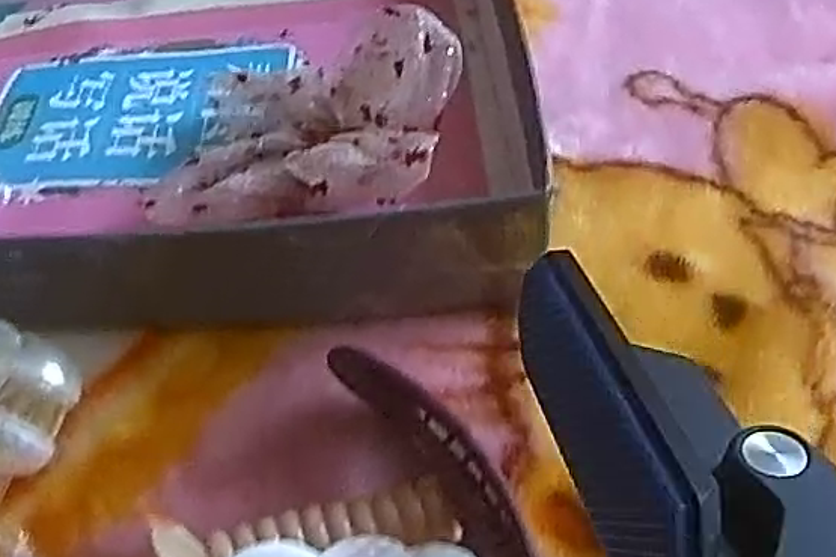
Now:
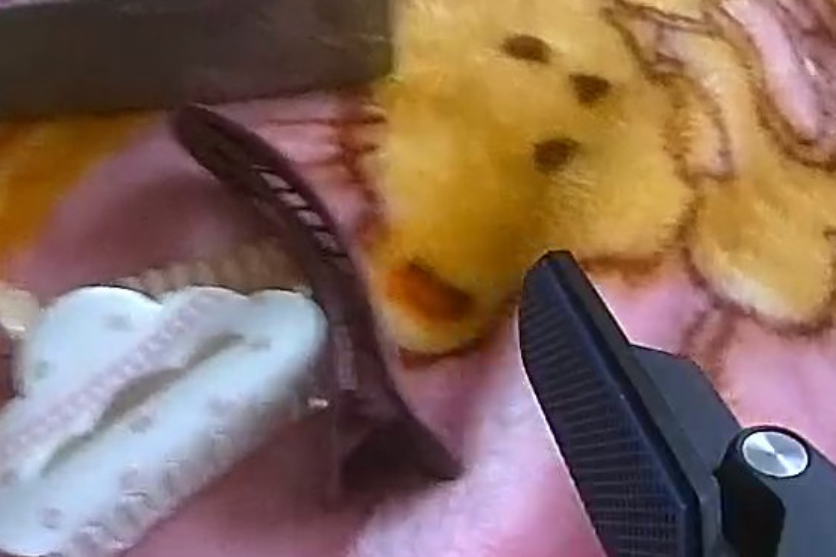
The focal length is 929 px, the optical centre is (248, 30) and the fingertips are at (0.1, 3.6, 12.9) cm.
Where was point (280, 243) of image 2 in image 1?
[435, 479]
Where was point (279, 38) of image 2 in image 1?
[432, 265]
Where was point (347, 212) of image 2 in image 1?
[497, 444]
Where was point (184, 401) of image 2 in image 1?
out of view
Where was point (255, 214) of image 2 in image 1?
[410, 449]
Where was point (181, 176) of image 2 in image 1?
[333, 405]
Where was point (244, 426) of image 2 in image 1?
out of view
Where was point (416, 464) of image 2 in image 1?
out of view
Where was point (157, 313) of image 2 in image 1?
out of view
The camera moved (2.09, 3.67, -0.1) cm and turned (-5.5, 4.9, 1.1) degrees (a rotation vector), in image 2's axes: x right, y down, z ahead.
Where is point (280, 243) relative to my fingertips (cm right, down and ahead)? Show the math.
Match in image 1: (435, 479)
Lens distortion: too large to triangulate
Depth by eye ≈ 19.9 cm
Right of the camera = (x - centre x) × depth / focal length = (280 - 248) × 19.9 / 929 = 0.7 cm
Down from the camera = (y - centre y) × depth / focal length = (243 - 30) × 19.9 / 929 = 4.6 cm
From the fingertips = (right, down, depth) - fingertips = (0.7, 4.6, 19.9) - (0.1, 3.6, 12.9) = (0.6, 1.0, 7.0) cm
Between the fingers? no
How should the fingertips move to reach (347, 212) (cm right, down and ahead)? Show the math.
Match in image 1: (497, 444)
Lens distortion: too large to triangulate
Depth by eye ≈ 22.0 cm
Right of the camera = (x - centre x) × depth / focal length = (347 - 248) × 22.0 / 929 = 2.3 cm
Down from the camera = (y - centre y) × depth / focal length = (212 - 30) × 22.0 / 929 = 4.3 cm
From the fingertips = (right, down, depth) - fingertips = (2.3, 4.3, 22.0) - (0.1, 3.6, 12.9) = (2.2, 0.7, 9.1) cm
Between the fingers? no
